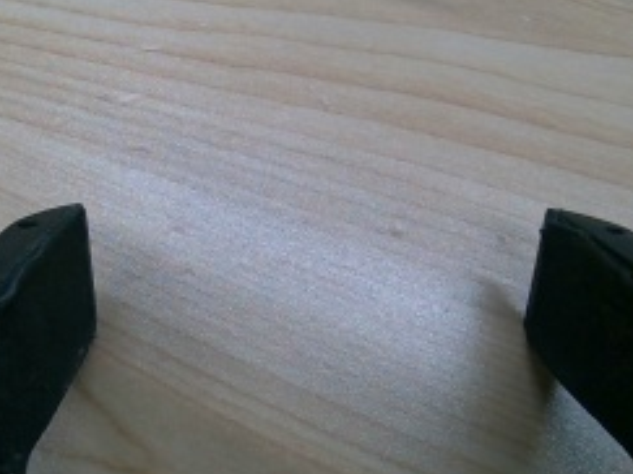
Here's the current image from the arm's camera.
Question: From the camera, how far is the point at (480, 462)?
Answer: 3.8 in.

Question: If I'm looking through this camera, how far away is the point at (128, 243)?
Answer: 4.2 in.

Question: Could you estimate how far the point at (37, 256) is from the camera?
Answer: 2.8 in.

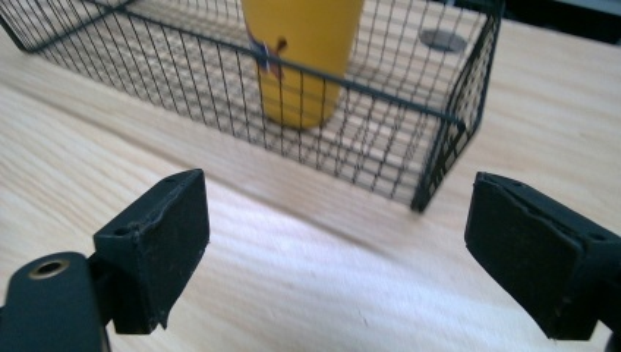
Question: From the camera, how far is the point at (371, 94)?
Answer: 5.9 in.

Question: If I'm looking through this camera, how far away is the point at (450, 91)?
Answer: 11.0 in.

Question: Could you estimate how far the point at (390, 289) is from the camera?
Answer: 6.7 in.

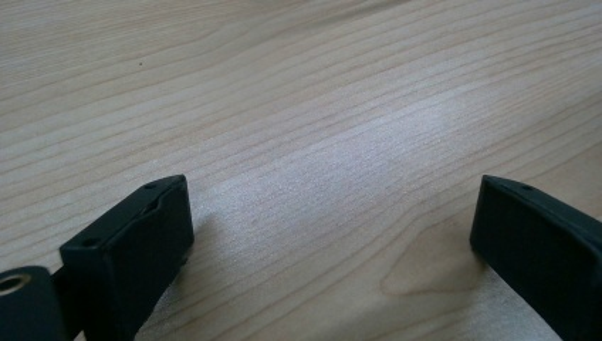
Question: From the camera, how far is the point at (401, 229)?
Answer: 4.0 in.

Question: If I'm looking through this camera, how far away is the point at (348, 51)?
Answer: 5.4 in.

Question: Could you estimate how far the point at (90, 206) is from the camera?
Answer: 4.1 in.

